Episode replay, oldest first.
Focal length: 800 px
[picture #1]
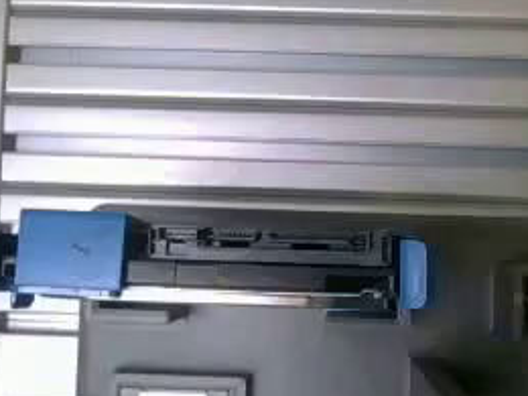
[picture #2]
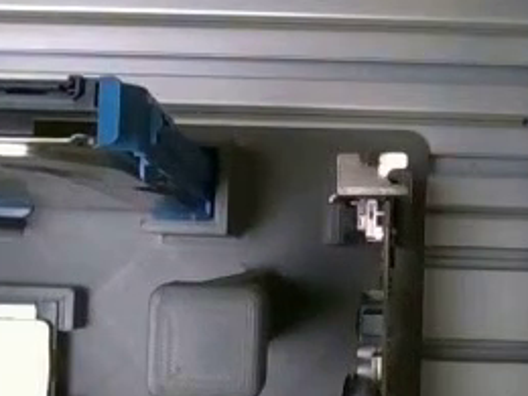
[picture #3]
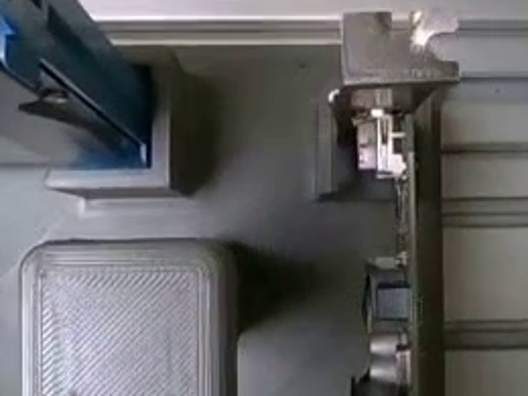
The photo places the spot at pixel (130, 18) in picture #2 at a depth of 360 mm.
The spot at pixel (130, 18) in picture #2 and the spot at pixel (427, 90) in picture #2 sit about 134 mm from each other.
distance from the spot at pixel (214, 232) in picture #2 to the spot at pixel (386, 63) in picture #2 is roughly 111 mm
